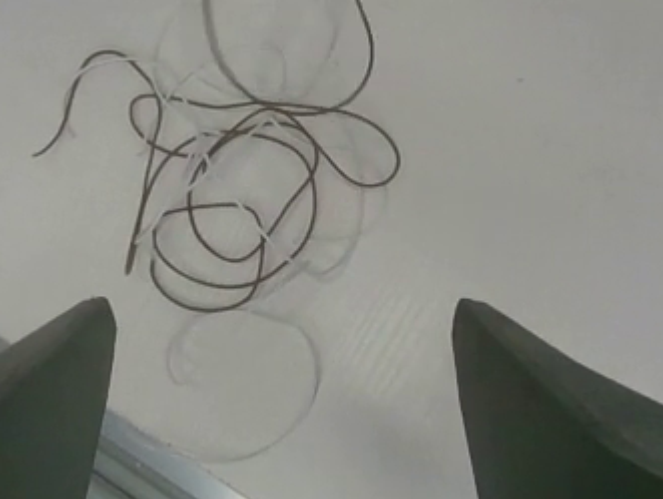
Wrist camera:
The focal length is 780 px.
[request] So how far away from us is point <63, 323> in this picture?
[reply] Around 4.9 inches
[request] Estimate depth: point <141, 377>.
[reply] Around 16.3 inches
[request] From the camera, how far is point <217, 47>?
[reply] Around 17.4 inches
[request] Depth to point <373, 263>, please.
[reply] Around 16.0 inches
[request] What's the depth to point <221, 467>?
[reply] Around 15.8 inches
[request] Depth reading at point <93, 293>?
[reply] Around 16.8 inches
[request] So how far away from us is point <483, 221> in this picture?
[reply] Around 15.9 inches
